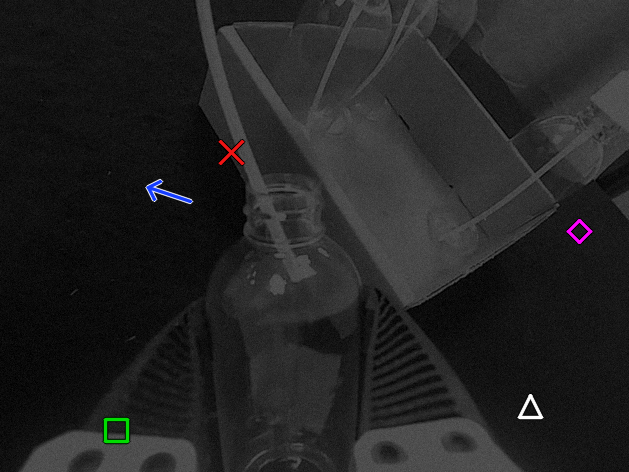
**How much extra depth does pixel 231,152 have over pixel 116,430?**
14 cm

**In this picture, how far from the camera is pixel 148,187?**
20 cm

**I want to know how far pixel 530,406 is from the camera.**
24 cm

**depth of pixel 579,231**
34 cm

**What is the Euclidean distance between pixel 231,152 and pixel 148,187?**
5 cm

